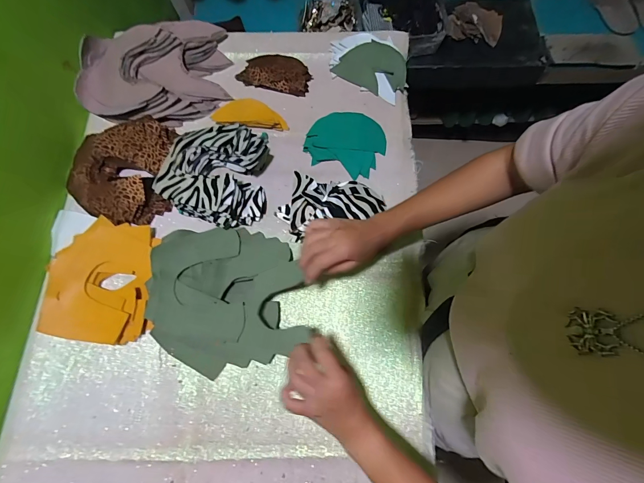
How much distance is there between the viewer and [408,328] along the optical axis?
49.7 cm

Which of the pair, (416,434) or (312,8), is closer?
(416,434)

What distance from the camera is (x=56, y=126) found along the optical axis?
0.604 metres

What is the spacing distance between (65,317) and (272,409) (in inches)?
13.41

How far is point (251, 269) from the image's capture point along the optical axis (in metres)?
0.503

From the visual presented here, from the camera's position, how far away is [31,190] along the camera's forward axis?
585 mm

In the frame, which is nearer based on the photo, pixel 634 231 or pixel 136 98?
pixel 634 231

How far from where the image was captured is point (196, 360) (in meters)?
0.490

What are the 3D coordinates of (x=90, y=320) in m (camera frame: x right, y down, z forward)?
(-0.350, 0.119, 0.505)

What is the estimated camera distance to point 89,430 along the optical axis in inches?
18.89

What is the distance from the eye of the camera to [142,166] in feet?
1.912

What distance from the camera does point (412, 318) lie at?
50.4 cm

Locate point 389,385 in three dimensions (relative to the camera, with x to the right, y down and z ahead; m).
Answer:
(0.101, 0.211, 0.474)

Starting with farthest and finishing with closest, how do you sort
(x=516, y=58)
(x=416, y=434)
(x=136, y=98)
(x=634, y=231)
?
(x=516, y=58), (x=136, y=98), (x=416, y=434), (x=634, y=231)

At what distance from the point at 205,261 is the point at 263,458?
29.3 cm

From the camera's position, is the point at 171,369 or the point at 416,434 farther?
the point at 171,369

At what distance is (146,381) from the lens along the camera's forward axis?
0.498 metres

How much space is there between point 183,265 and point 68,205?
0.792 feet

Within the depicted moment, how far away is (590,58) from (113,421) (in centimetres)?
119.8

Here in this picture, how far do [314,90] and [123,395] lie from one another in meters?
0.609

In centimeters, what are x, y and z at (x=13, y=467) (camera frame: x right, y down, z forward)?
(-42.2, 31.0, 46.7)

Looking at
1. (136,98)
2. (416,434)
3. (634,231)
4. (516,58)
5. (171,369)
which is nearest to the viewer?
(634,231)

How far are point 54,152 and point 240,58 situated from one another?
0.387 metres
